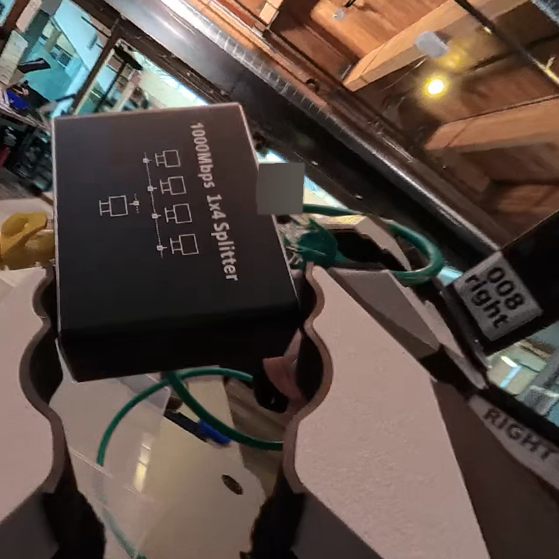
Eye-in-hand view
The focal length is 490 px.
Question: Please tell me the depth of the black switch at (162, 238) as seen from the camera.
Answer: That's 13.2 cm.

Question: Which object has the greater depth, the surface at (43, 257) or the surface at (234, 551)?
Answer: It's the surface at (234, 551).

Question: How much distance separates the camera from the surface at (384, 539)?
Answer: Roughly 6.6 cm.

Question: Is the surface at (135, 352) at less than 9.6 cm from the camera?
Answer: no

